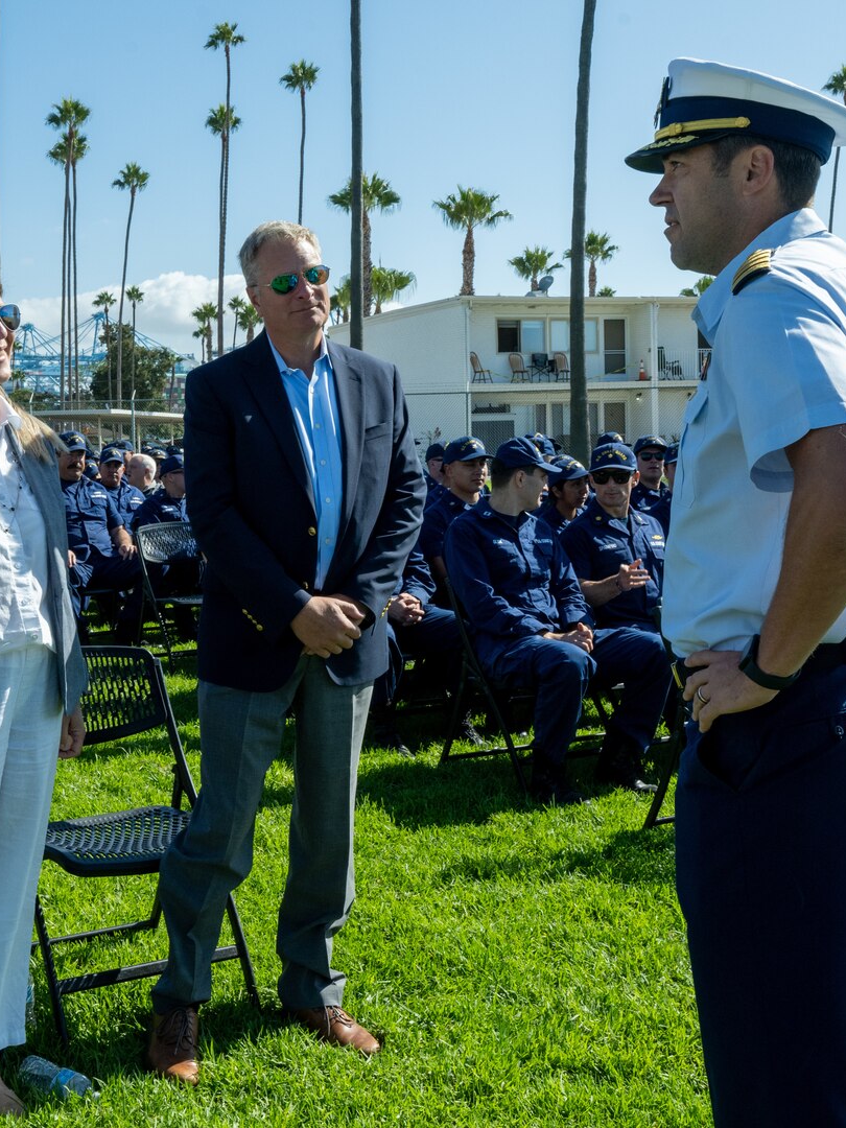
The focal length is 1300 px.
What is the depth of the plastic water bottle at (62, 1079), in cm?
332.4
